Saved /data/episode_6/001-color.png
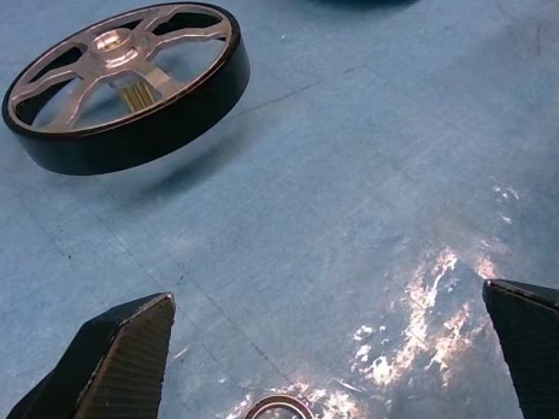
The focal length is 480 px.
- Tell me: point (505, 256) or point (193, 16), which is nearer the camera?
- point (505, 256)
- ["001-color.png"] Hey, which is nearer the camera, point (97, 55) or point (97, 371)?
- point (97, 371)
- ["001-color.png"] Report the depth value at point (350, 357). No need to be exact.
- 14 centimetres
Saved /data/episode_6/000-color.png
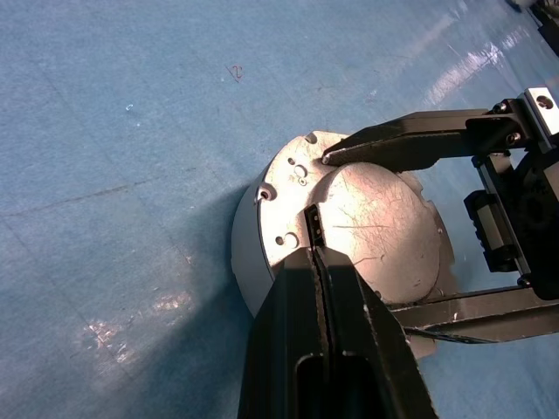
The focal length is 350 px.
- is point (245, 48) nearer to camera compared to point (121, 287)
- no
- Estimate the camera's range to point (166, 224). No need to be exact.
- 13 centimetres
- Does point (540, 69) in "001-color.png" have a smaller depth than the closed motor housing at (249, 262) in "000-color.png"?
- no
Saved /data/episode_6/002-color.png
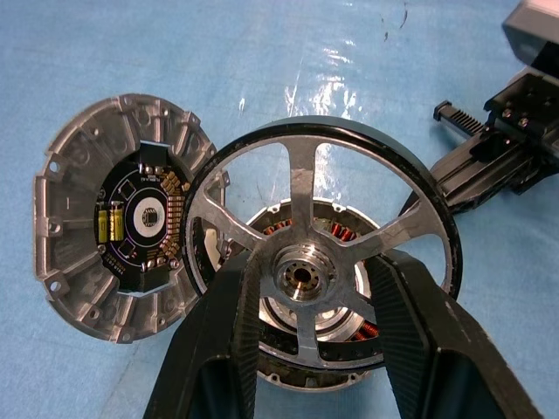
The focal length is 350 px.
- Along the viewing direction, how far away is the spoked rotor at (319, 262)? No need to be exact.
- 9 centimetres
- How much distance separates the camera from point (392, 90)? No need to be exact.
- 27 centimetres
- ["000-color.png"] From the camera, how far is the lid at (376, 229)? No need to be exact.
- 12 centimetres
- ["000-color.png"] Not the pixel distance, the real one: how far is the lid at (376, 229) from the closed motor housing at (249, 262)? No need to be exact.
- 4 centimetres
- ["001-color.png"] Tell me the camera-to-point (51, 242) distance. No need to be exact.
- 16 centimetres
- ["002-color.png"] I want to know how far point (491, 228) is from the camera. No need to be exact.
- 23 centimetres
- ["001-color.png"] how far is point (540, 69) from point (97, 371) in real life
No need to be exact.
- 22 centimetres
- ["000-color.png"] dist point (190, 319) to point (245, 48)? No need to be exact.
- 15 centimetres
